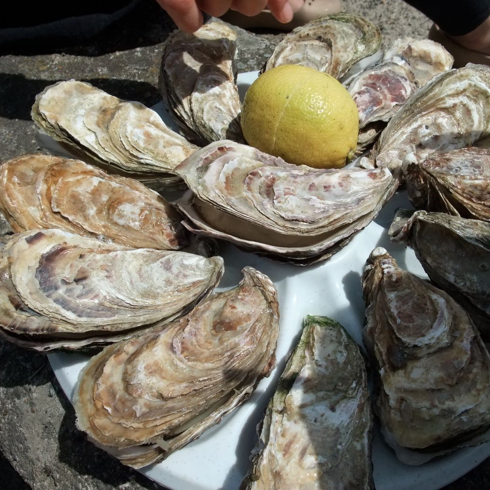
what depth is the spot at x=243, y=353 at
I need it in mm.
Answer: approximately 339 millimeters
is the camera less than 200 millimeters away from the lemon at x=301, y=117
True or false?
Answer: false
For this image, determine the depth of the oyster at x=83, y=288. I need it in mm.
Answer: approximately 349 millimeters
